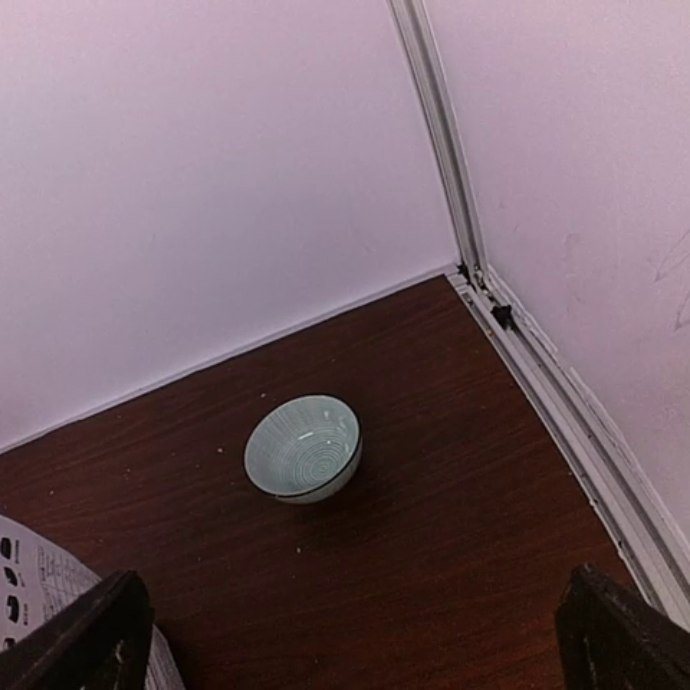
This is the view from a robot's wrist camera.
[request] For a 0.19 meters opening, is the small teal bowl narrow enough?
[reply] Yep
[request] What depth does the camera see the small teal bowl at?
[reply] 0.45 meters
